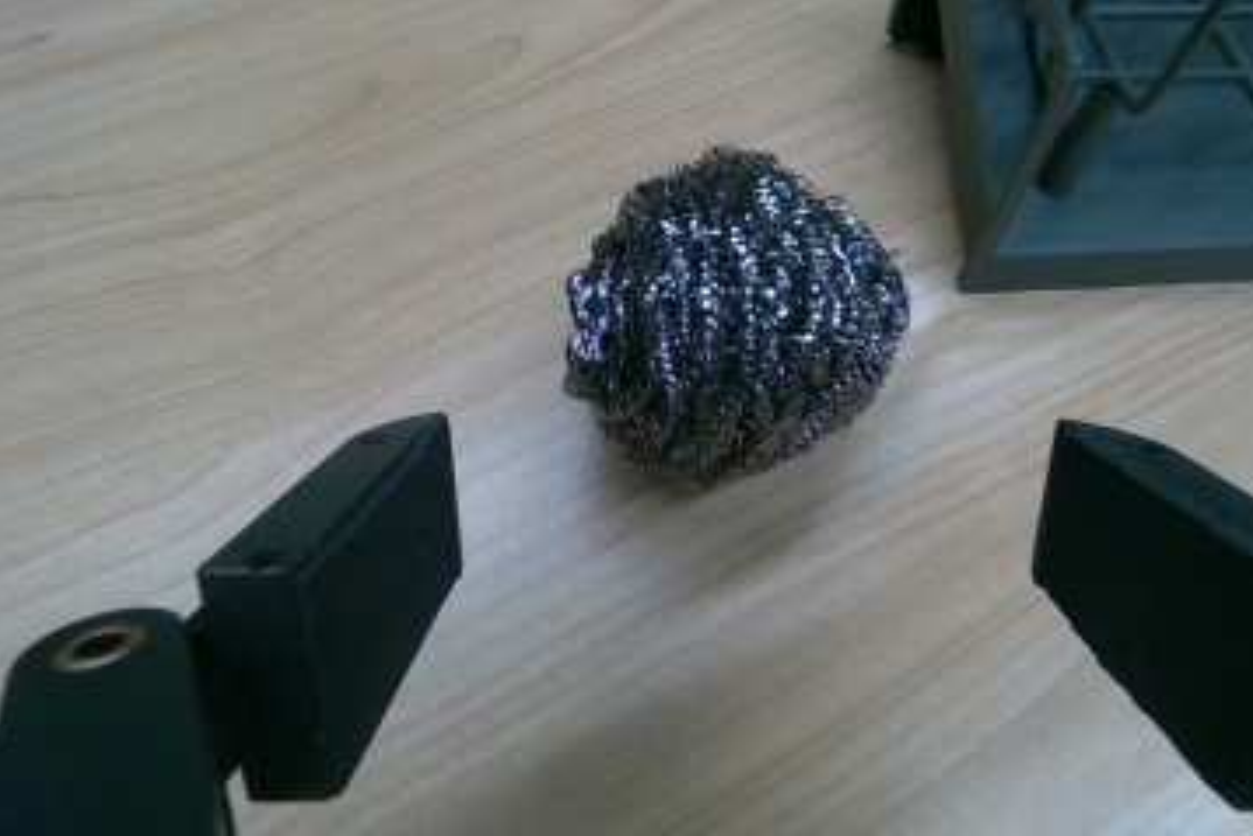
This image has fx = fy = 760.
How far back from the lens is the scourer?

around 0.123 m

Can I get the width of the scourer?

around 0.060 m

